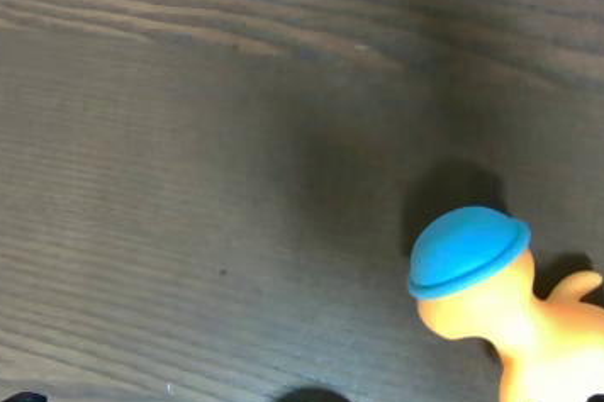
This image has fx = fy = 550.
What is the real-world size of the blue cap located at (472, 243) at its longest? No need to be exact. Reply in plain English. Roughly 5 centimetres.
